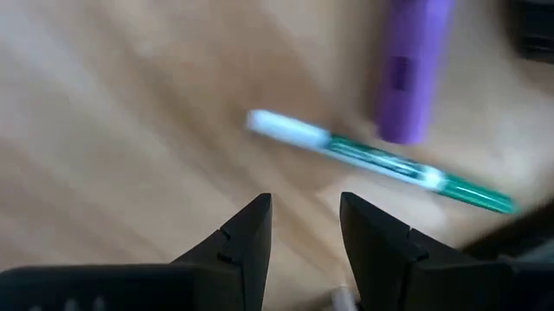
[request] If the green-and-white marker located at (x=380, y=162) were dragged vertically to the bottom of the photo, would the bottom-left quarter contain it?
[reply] no
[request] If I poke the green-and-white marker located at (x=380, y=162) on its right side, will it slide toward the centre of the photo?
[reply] yes
